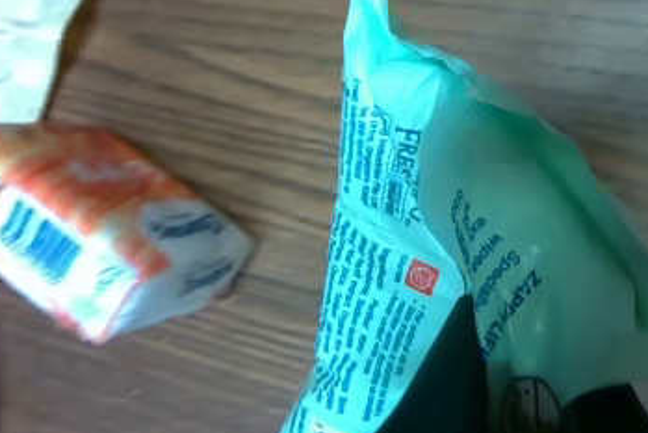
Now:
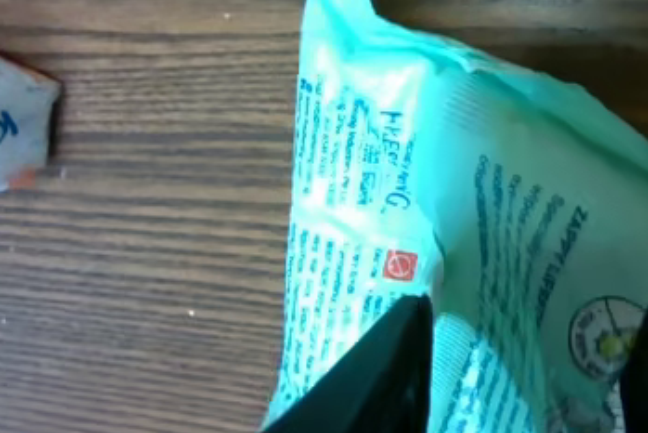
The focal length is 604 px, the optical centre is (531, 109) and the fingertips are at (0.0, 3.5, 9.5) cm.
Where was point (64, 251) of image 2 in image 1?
[209, 352]
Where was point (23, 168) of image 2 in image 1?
[214, 293]
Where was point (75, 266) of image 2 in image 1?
[214, 364]
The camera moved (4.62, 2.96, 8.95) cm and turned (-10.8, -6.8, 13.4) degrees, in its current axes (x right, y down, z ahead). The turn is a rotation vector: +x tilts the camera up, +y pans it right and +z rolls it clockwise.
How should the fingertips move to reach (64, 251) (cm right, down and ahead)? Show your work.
In image 1: (209, 352)
Lens distortion: small
With the camera's turn undone = (209, 352) rotated by (10.8, 6.8, -13.4) degrees = (356, 272)
Shift in x = 356 - 64 = 292 px
Pixels from centre = 356 - 531 = -175 px
Depth = (focal length × move right - pixels from centre × move ahead) / shift = (604 × 4.62 - (-175) × 8.95) / 292 = (2790.48 - (-1566.25)) / 292 = 4356.73 / 292 = 14.9 cm
Right of the camera ≈ -11.7 cm
Down from the camera ≈ 3.6 cm
From the fingertips = (right, down, depth) - fingertips = (-11.7, 3.6, 14.9) - (0.0, 3.5, 9.5) = (-11.7, 0.1, 5.4) cm
Between the fingers? no
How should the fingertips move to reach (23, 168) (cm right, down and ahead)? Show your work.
In image 1: (214, 293)
Lens distortion: small
With the camera's turn undone = (214, 293) rotated by (10.8, 6.8, -13.4) degrees = (345, 223)
Shift in x = 345 - 23 = 322 px
Pixels from centre = 345 - 531 = -186 px
Depth = (focal length × move right - pixels from centre × move ahead) / shift = (604 × 4.62 - (-186) × 8.95) / 322 = (2790.48 - (-1664.7)) / 322 = 4455.18 / 322 = 13.8 cm
Right of the camera ≈ -11.8 cm
Down from the camera ≈ 1.4 cm
From the fingertips = (right, down, depth) - fingertips = (-11.8, 1.4, 13.8) - (0.0, 3.5, 9.5) = (-11.8, -2.1, 4.3) cm
Between the fingers? no
